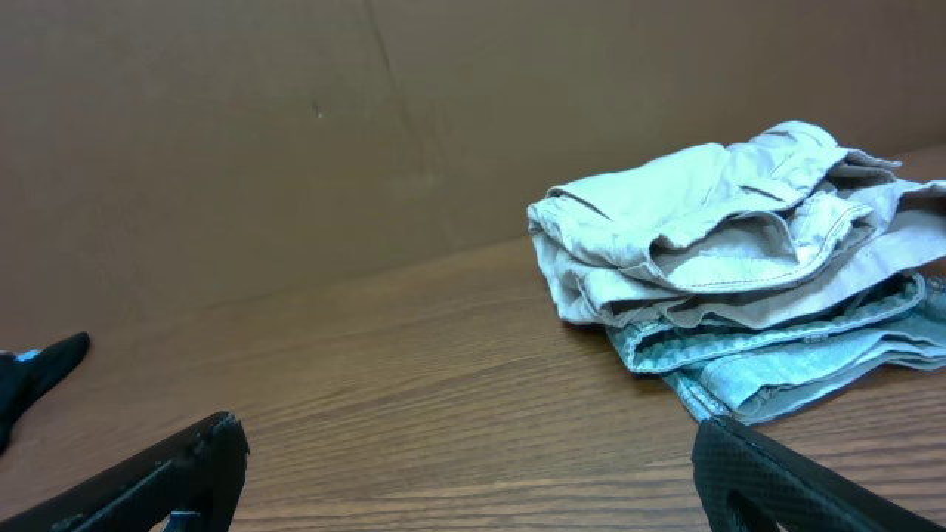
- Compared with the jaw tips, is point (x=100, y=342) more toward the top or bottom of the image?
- top
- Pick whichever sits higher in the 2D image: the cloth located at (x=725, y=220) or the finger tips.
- the cloth located at (x=725, y=220)
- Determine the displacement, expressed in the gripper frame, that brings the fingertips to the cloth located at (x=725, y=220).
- 17.7 cm right, then 4.0 cm down, then 24.5 cm forward
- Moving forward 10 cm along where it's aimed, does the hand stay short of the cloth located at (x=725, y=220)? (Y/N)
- Y
